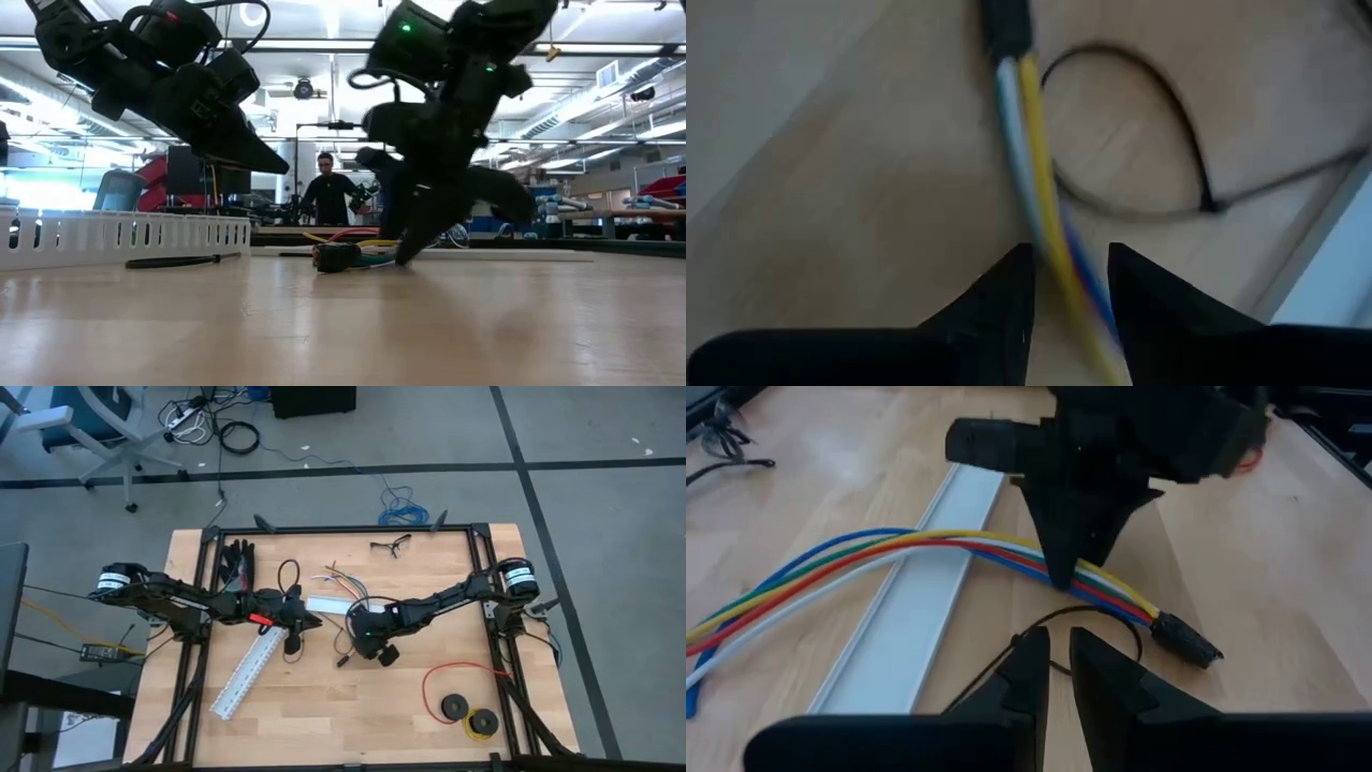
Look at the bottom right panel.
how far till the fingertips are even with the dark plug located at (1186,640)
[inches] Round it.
4

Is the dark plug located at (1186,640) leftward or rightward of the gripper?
right

